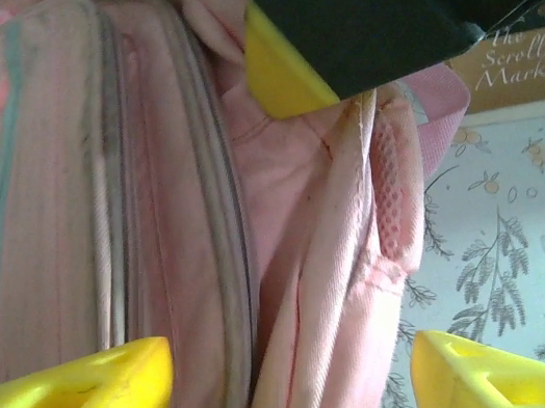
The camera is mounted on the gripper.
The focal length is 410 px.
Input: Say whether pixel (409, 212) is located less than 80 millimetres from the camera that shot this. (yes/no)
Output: No.
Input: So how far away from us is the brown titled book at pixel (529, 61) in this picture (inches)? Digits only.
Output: 10.3
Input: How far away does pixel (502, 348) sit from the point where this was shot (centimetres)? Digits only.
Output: 20.1
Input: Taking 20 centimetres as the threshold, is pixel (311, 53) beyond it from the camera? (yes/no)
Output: No.
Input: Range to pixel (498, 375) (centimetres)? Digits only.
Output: 7.0
